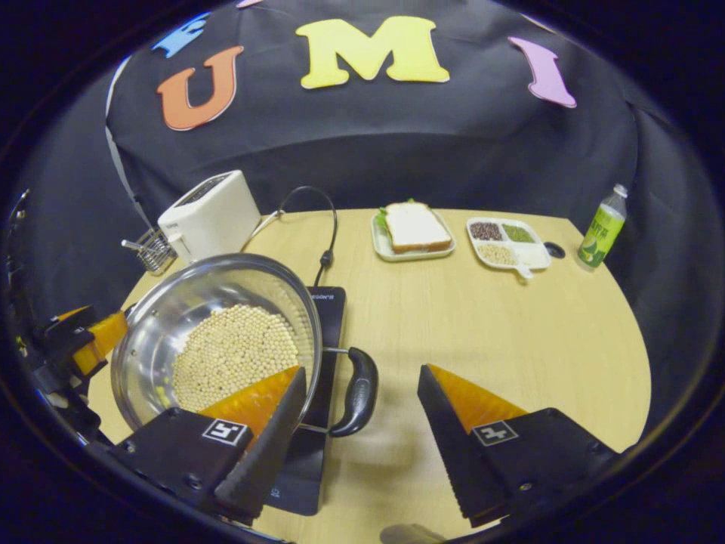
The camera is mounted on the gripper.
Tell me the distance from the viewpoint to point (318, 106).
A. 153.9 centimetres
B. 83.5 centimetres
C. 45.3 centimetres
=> C
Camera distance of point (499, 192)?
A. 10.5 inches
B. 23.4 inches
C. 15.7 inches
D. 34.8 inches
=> B
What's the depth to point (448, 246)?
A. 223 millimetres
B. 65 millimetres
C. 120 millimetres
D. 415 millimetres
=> D
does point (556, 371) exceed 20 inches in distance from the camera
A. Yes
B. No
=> B
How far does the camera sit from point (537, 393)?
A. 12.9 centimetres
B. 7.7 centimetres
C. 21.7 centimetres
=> C
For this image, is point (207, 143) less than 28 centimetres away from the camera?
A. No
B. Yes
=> A
